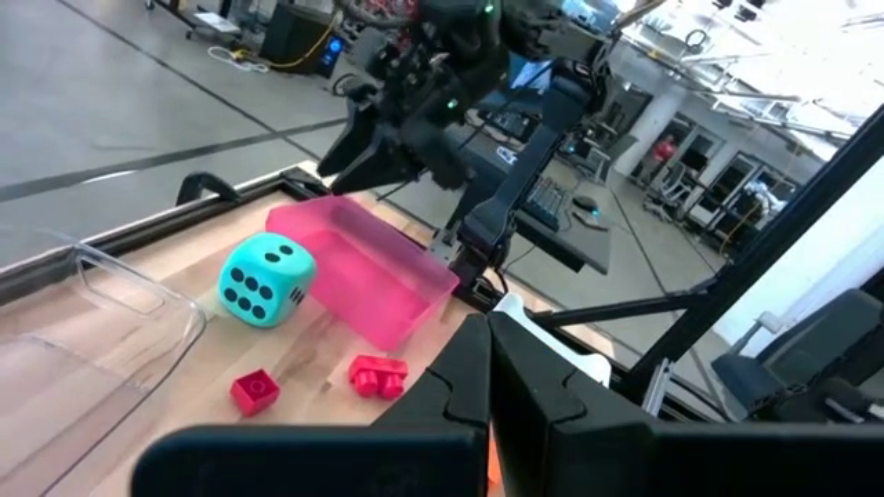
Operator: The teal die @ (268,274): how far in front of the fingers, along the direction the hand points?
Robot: 352 millimeters
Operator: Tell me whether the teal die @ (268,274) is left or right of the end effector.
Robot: left
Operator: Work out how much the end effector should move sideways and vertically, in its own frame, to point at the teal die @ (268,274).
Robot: 204 millimeters to the left; 132 millimeters down
